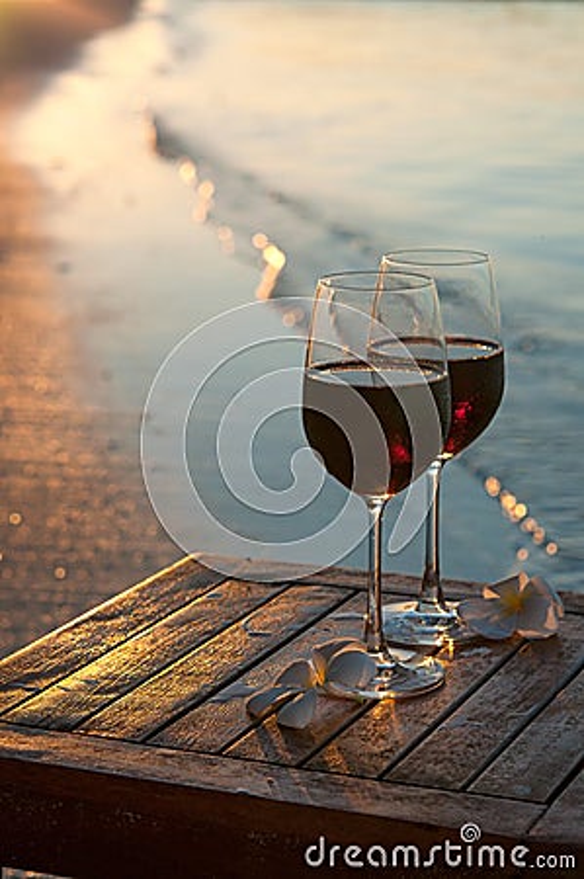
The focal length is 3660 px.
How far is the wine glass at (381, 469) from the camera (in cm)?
187.8
